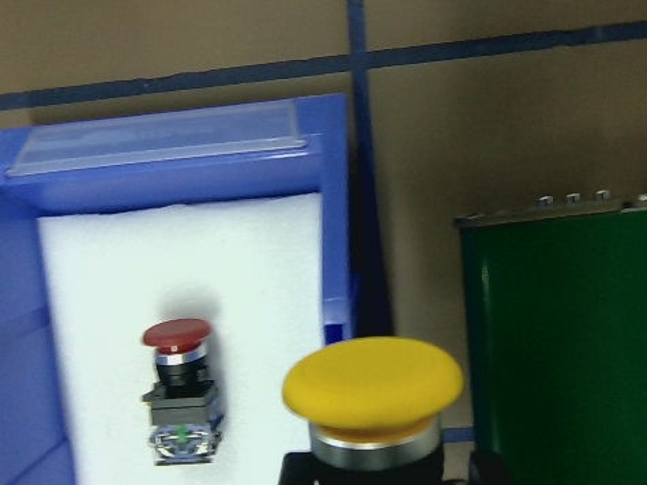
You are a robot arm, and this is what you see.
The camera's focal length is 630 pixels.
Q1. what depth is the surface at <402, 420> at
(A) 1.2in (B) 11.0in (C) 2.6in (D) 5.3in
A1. (D) 5.3in

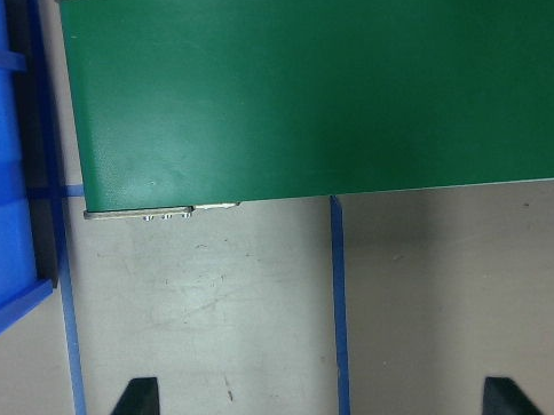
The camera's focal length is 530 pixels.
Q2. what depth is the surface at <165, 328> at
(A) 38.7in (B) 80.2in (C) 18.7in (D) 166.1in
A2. (C) 18.7in

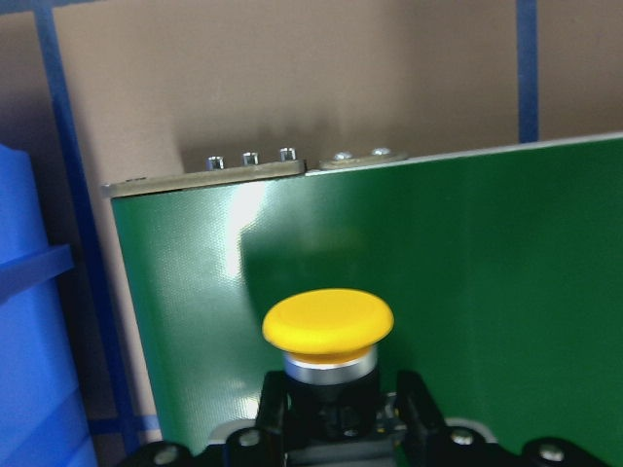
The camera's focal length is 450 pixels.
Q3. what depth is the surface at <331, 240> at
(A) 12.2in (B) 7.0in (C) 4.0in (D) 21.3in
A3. (B) 7.0in

